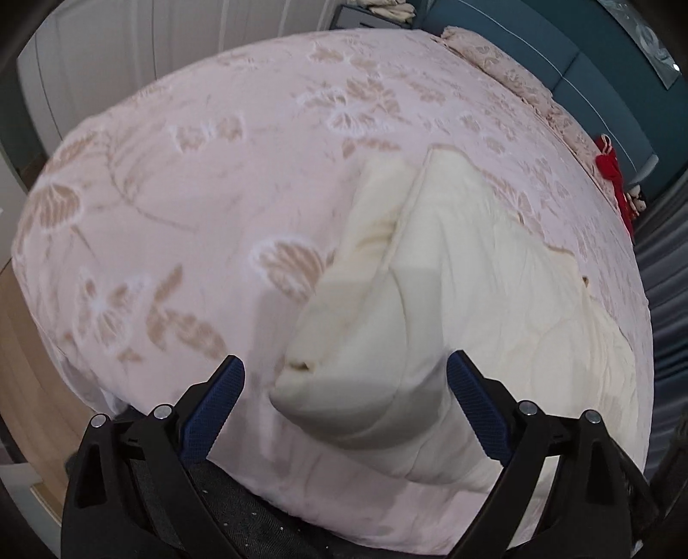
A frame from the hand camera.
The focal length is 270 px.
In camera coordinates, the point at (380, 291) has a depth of 11.5 cm.
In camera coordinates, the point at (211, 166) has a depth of 17.8 cm.
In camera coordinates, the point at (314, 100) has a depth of 26.0 cm.
